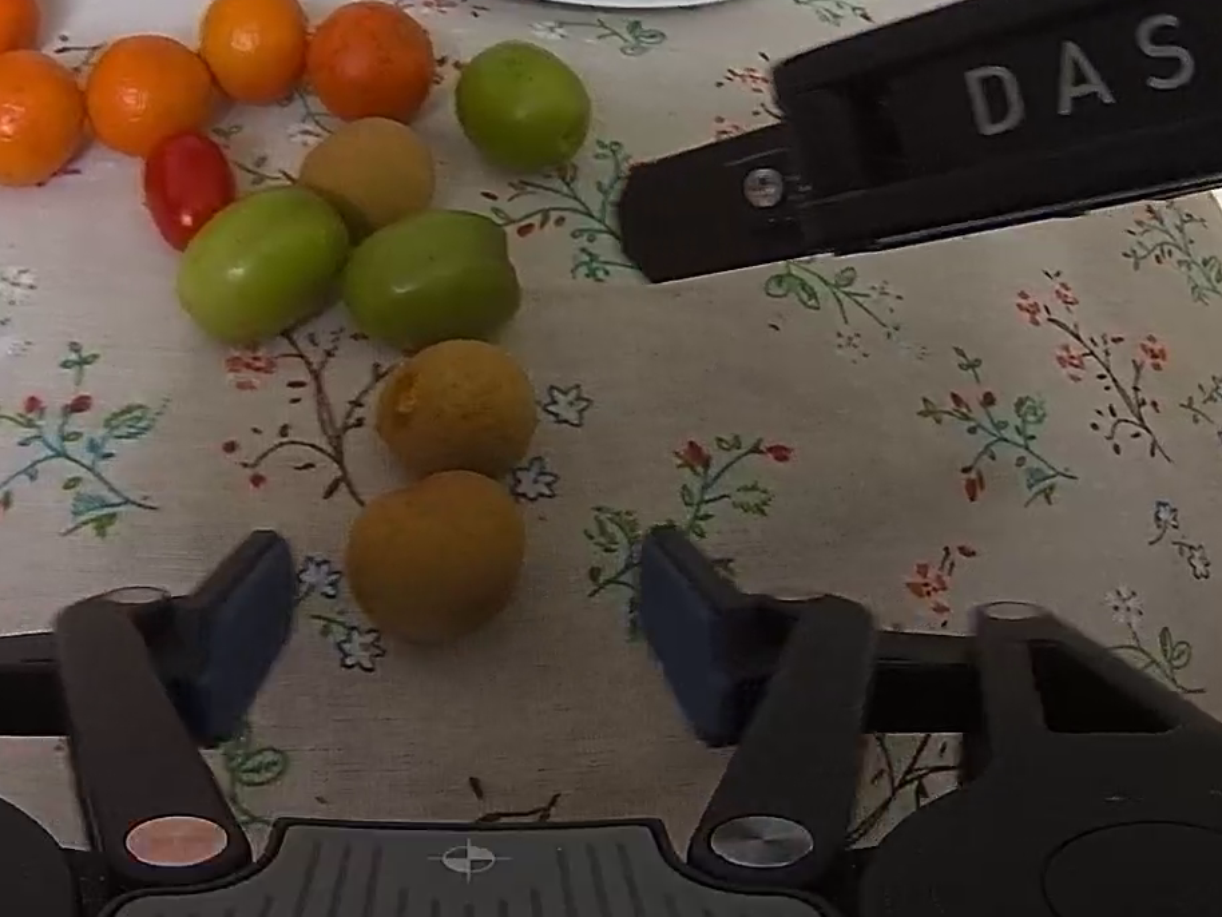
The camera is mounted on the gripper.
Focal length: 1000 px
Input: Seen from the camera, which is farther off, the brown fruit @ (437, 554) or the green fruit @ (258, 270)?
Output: the green fruit
